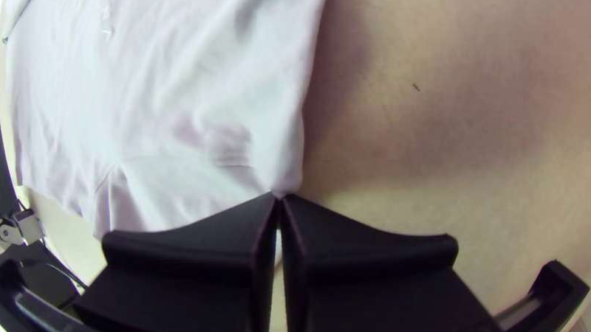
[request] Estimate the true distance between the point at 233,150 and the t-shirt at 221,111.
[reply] ~19 mm
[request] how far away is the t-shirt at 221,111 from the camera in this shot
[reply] ~109 mm
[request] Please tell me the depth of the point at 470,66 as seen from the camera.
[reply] ~82 mm
